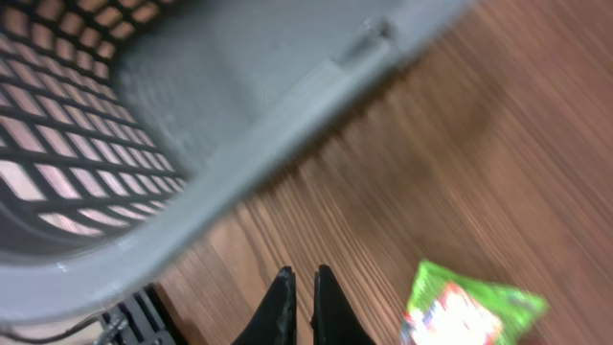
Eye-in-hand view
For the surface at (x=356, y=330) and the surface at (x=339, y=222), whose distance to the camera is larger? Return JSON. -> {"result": "surface at (x=339, y=222)"}
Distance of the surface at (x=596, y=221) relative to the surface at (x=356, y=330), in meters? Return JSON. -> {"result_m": 0.473}
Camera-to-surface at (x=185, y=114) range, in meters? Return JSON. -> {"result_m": 0.363}
